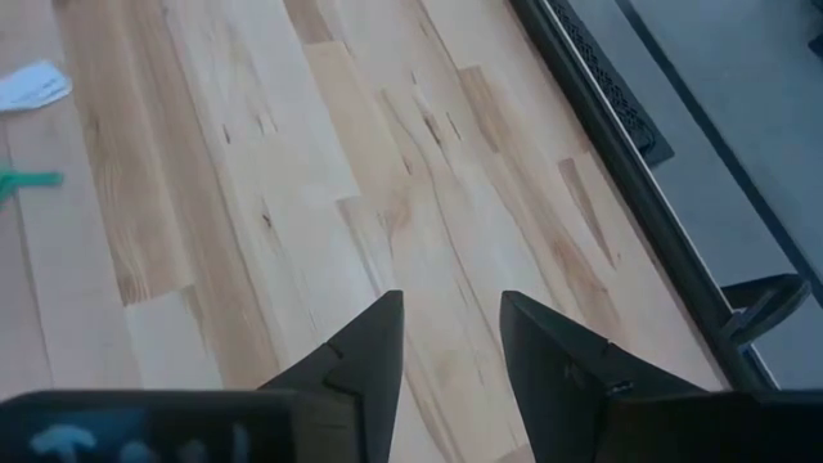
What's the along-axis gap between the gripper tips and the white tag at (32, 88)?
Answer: Something like 8.8 in.
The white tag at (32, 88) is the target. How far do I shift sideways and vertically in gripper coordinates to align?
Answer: The gripper should go 11.4 in left and 2.0 in up.
